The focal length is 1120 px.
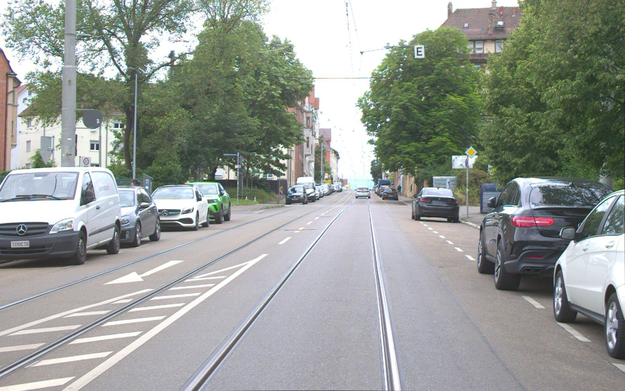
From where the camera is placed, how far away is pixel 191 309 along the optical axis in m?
13.2

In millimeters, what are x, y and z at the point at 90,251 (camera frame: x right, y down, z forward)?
(-4100, 1106, 20823)

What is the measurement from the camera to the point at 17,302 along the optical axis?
1384 cm

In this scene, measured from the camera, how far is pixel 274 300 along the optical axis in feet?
45.7

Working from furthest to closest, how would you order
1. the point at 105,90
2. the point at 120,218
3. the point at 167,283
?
the point at 105,90 → the point at 120,218 → the point at 167,283

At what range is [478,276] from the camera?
18.8 m

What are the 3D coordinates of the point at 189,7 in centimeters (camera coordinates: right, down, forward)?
(-747, -1122, 6875)

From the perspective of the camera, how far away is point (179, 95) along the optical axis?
6677 cm

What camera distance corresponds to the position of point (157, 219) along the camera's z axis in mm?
27738

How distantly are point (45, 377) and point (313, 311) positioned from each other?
4745 mm

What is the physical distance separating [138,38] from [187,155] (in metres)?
10.5

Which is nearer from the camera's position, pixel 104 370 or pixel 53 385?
pixel 53 385

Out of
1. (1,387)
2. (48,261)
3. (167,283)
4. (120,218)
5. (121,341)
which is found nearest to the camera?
(1,387)

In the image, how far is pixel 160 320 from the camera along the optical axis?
12045mm

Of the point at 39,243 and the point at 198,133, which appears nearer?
the point at 39,243

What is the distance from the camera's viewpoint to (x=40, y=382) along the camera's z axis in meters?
8.45

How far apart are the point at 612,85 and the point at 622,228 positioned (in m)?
16.5

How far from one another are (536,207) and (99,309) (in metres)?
6.38

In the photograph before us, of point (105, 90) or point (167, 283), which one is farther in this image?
point (105, 90)

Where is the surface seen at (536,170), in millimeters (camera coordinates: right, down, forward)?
(8828, -820, 43534)

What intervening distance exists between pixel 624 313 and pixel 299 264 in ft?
33.5

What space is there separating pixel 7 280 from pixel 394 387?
10578 mm

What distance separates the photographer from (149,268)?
19.1 meters
